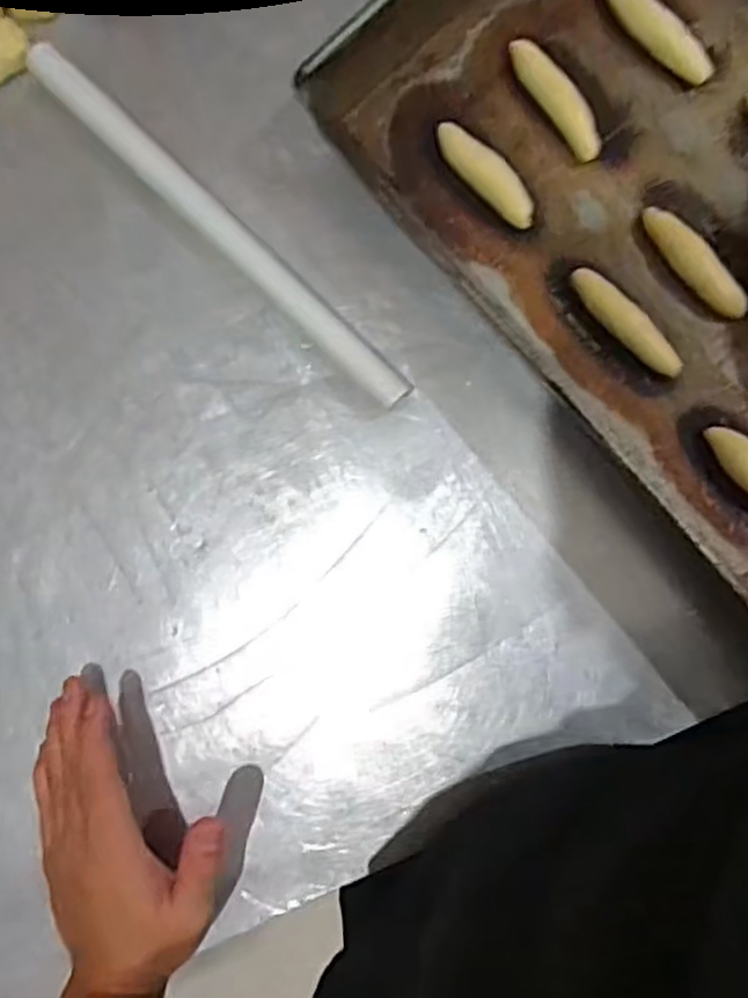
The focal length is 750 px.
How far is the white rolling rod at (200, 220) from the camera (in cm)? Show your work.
Edges: (31, 48), (400, 401)
Real size ≈ 28.8 cm
Apparent size = √((400 - 31)² + (401 - 48)²) = 511 px
Depth = focal length × real size / apparent size = 750 × 28.8 / 511 = 42.3 cm
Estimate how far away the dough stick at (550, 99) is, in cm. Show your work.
Edges: (512, 40), (599, 155)
Real size ≈ 7.8 cm
Apparent size = √((599 - 512)² + (155 - 40)²) = 144 px
Depth = focal length × real size / apparent size = 750 × 7.8 / 144 = 40.6 cm
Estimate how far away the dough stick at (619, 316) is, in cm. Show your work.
Edges: (573, 270), (679, 375)
Real size ≈ 8.1 cm
Apparent size = √((679 - 573)² + (375 - 270)²) = 149 px
Depth = focal length × real size / apparent size = 750 × 8.1 / 149 = 40.8 cm
